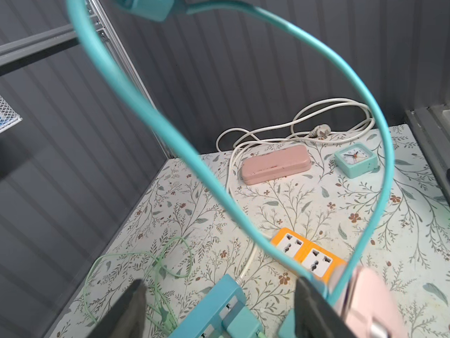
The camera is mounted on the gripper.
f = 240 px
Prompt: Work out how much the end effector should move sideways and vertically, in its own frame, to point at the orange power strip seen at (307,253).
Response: right: 0.141 meters, down: 0.207 meters

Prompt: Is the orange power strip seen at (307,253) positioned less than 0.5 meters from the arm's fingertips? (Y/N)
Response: Y

